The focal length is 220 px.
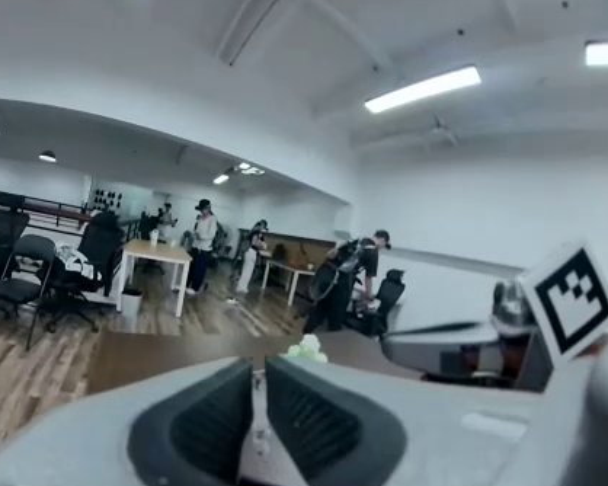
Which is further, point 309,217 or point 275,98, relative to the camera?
point 309,217

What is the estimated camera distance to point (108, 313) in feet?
5.24

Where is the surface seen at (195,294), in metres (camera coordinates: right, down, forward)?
(-1.627, 0.804, 3.012)

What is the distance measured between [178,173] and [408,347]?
4.93m

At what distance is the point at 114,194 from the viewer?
10.971 feet

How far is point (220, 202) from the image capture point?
4645mm

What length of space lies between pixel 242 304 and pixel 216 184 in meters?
2.85

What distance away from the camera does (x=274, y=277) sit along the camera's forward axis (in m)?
5.02

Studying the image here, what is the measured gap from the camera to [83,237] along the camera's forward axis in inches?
57.44

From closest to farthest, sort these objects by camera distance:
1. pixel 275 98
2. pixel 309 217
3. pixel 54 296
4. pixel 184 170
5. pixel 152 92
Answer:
pixel 54 296 → pixel 152 92 → pixel 275 98 → pixel 184 170 → pixel 309 217

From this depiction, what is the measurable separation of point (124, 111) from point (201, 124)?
0.90 metres

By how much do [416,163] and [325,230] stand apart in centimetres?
199.0

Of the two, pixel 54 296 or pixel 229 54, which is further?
pixel 229 54

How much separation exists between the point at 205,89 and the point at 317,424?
308.1 centimetres

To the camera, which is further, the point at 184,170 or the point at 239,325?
the point at 184,170

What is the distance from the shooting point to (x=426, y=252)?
3119 millimetres

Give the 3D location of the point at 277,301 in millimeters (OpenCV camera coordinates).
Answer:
(-456, 1056, 3837)

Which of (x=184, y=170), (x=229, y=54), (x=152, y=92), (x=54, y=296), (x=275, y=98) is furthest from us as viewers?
(x=184, y=170)

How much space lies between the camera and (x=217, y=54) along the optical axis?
6.938ft

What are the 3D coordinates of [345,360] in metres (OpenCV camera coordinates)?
(0.179, 0.458, 0.827)

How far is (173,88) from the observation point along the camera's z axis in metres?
1.93

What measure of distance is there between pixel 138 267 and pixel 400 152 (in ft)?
16.58

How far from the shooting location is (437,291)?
298.3 centimetres
